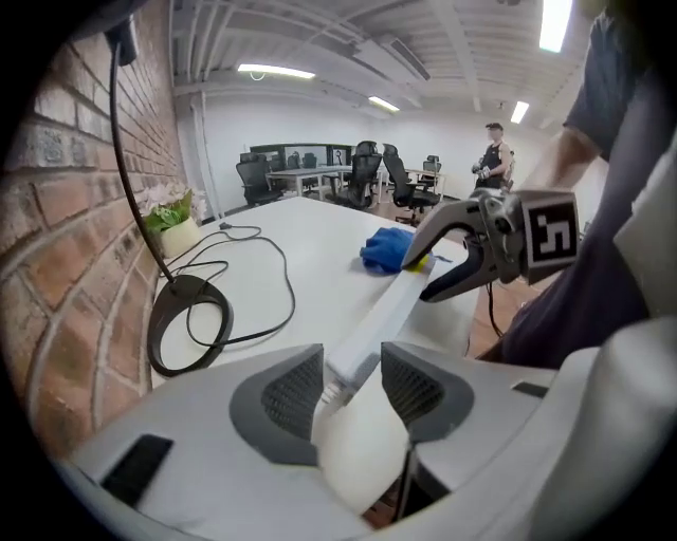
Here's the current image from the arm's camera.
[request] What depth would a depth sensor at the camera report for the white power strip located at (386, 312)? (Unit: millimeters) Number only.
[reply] 138
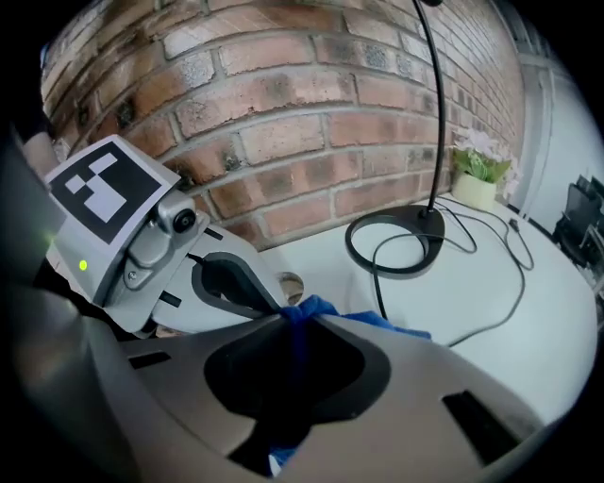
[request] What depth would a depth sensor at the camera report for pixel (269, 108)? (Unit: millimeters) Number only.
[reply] 138
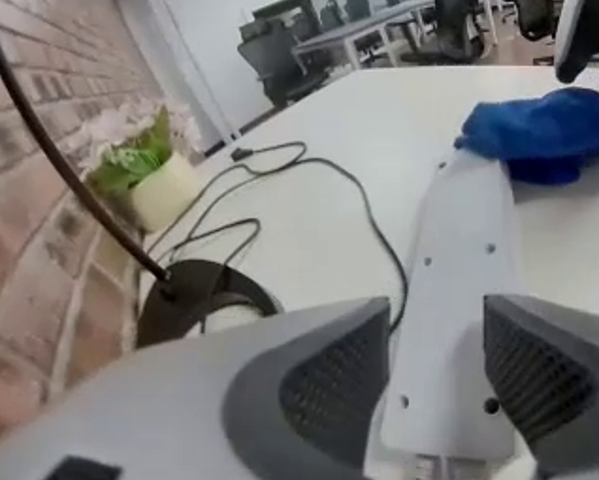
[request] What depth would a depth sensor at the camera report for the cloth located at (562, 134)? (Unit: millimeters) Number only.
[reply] 125
